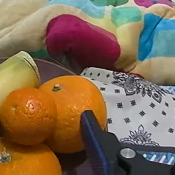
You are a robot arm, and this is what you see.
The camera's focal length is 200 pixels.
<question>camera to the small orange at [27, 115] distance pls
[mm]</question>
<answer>106 mm from the camera.</answer>
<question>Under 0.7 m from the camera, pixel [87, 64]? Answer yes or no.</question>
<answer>yes</answer>
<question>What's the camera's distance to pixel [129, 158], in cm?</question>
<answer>Estimated at 8 cm.</answer>
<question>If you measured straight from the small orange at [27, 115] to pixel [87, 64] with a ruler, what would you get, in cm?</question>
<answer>Estimated: 29 cm.</answer>
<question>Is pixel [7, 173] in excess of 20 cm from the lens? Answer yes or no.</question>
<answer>no</answer>
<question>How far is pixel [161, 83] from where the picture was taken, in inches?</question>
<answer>Somewhere near 16 in.</answer>
